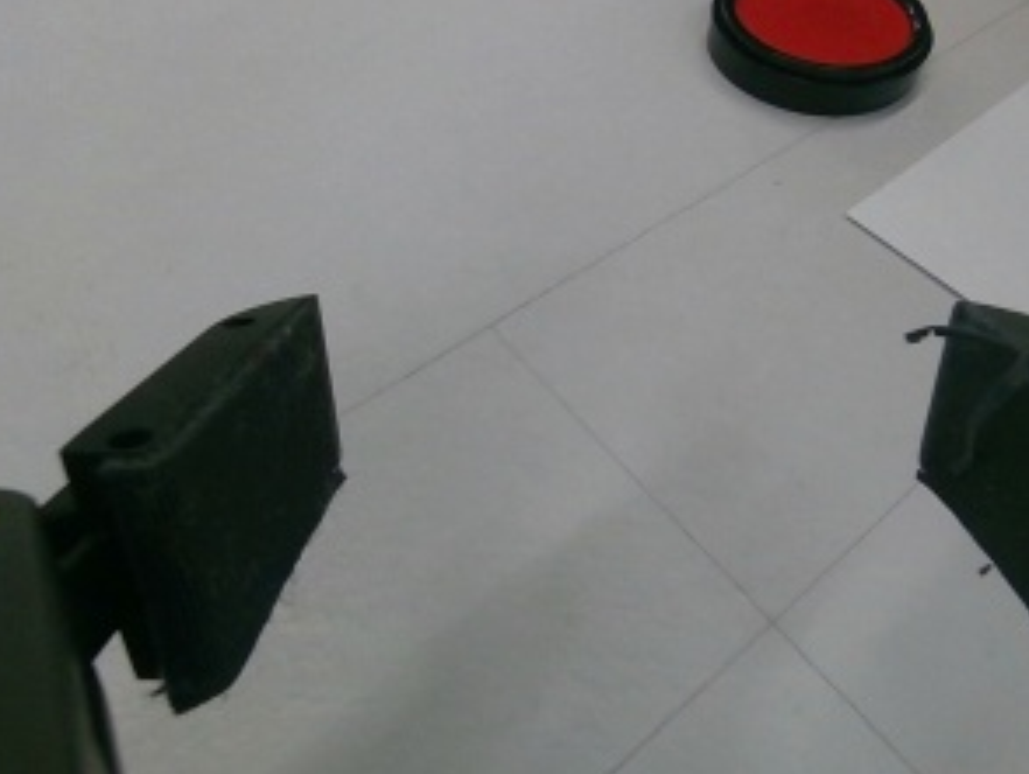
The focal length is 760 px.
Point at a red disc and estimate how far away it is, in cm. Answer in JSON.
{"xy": [824, 36], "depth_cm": 23.1}
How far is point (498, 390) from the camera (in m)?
0.17
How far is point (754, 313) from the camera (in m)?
0.19
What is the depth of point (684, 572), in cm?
15.2
